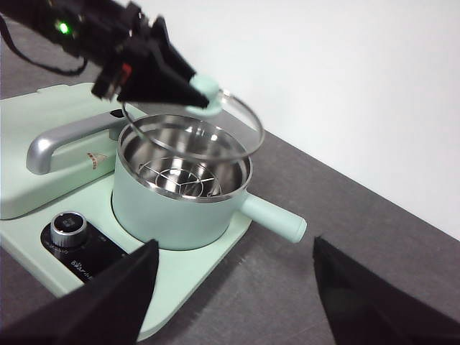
### Is the gap between the fingertips and the open steamer seen at (x=180, y=198) smaller than 0.3 m? Write 1 for yes and 0 for no.
1

